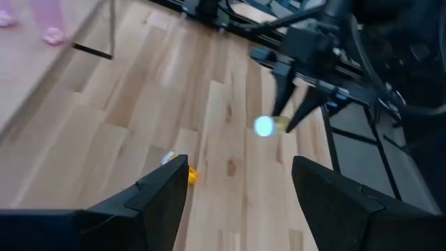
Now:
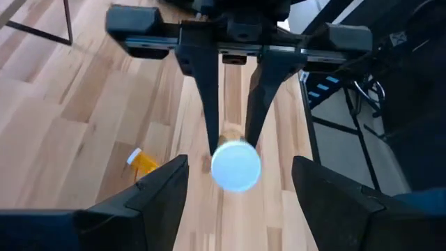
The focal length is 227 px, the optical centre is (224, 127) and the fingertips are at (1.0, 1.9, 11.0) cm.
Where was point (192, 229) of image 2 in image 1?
[219, 227]
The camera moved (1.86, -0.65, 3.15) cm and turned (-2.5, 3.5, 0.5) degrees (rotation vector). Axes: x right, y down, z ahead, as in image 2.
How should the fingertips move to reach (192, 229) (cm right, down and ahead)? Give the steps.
Match in image 1: (219, 227)
Lens distortion: small
Corrected for the turn = (219, 227) rotated by (2.5, -3.5, -0.5) degrees = (206, 216)
Parallax in x = 206 - 192 = 14 px
Pixels from centre = 206 - 224 = -18 px
Depth = (focal length * move right - pixels from centre * move ahead) / parallax = (227 * 1.86 - (-18) * 3.15) / 14 = (422.22 - (-56.7)) / 14 = 478.92 / 14 = 34.2 cm
Right of the camera = (x - centre x) * depth / focal length = (192 - 224) * 34.2 / 227 = -4.8 cm
Down from the camera = (y - centre y) * depth / focal length = (229 - 127) * 34.2 / 227 = 15.4 cm
From the fingertips = (right, down, depth) - fingertips = (-4.8, 15.4, 34.2) - (1.0, 1.9, 11.0) = (-5.8, 13.5, 23.2) cm
Would closing now pinch that exact spot? no
